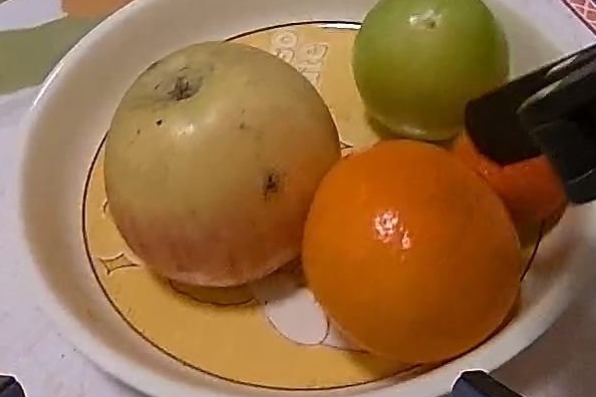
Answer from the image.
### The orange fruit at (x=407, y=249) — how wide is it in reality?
60 millimeters.

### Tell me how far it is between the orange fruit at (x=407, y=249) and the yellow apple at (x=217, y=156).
55 millimeters.

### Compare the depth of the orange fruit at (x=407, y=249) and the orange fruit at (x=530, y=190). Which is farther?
The orange fruit at (x=530, y=190).

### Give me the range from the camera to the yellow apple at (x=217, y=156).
196 millimeters.

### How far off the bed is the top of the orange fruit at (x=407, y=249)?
59 millimeters.

